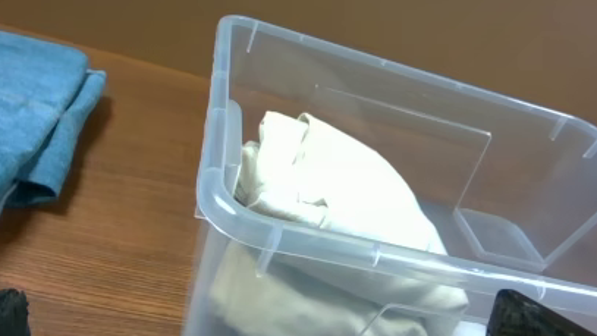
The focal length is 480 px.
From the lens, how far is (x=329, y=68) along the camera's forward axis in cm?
41.9

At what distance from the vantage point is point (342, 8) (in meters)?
0.570

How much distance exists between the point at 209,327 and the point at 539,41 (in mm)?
583

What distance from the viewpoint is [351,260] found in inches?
7.64

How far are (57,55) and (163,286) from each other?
252 mm

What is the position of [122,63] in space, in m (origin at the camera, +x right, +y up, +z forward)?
(-0.211, 0.125, 0.550)

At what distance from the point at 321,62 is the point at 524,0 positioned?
331 millimetres

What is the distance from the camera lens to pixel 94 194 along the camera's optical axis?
355 millimetres

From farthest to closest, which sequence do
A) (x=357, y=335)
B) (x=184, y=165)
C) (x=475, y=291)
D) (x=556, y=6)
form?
(x=556, y=6), (x=184, y=165), (x=357, y=335), (x=475, y=291)

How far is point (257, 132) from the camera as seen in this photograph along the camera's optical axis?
44.6 centimetres

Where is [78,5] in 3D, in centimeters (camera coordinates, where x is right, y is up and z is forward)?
(-25.7, 19.0, 52.7)

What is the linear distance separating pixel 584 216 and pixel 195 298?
39.4 cm

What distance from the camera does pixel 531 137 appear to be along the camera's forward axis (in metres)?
0.489

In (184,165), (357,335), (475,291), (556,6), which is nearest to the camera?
(475,291)

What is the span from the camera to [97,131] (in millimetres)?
425

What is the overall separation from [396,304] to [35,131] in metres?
0.276

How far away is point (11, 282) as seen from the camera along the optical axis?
0.271 metres

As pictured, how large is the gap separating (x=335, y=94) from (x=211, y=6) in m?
0.215

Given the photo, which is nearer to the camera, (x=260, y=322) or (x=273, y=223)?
(x=273, y=223)

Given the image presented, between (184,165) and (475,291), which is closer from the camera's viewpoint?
(475,291)

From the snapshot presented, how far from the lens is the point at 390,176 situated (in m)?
0.376

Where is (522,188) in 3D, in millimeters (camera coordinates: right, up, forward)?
(235, -21, 520)
